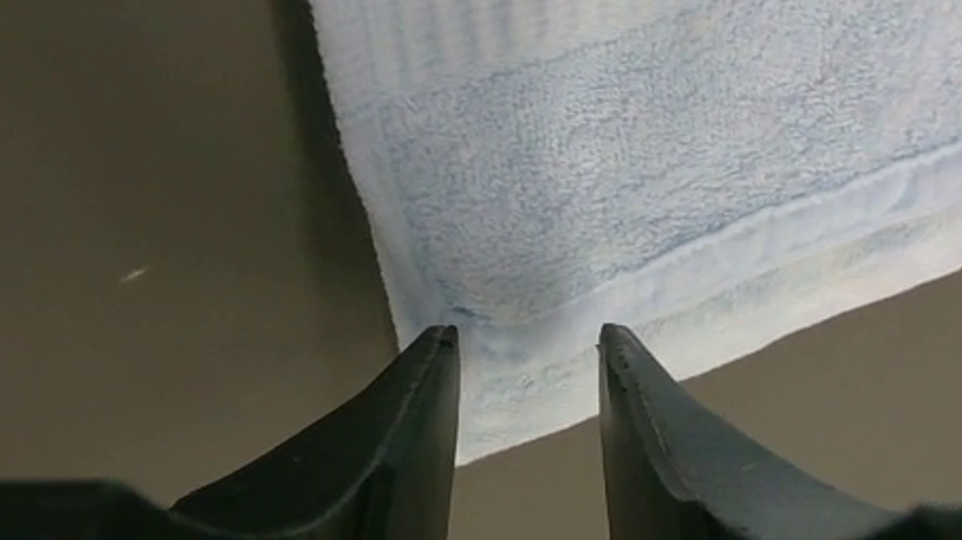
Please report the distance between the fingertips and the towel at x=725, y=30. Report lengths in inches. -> 3
